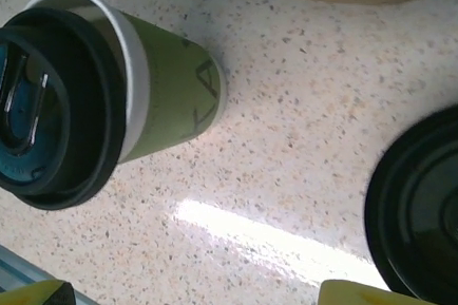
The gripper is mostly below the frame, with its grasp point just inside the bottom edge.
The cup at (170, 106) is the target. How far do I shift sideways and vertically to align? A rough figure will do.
I'd say 10 mm to the left and 2 mm up.
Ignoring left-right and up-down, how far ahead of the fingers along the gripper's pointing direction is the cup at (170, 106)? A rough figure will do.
About 117 mm.
